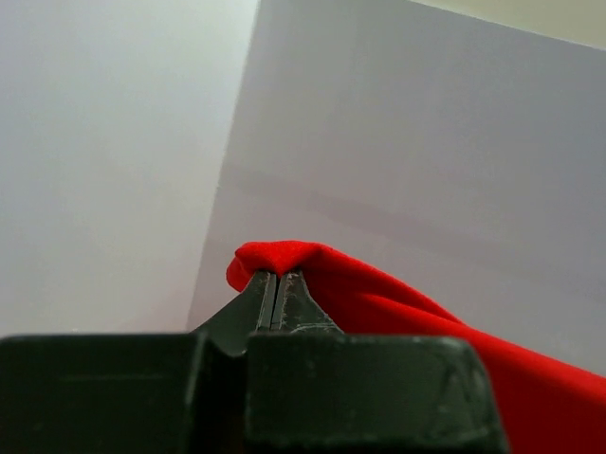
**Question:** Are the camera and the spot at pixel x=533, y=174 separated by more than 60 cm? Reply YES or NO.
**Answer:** YES

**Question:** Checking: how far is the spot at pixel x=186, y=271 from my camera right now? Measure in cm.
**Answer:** 82.5

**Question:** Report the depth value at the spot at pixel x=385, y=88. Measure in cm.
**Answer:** 74.7

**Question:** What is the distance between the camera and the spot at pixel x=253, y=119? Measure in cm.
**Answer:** 79.8

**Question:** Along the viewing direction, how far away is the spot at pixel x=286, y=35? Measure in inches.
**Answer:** 29.5

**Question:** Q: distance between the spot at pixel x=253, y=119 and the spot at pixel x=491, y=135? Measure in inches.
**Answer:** 19.1

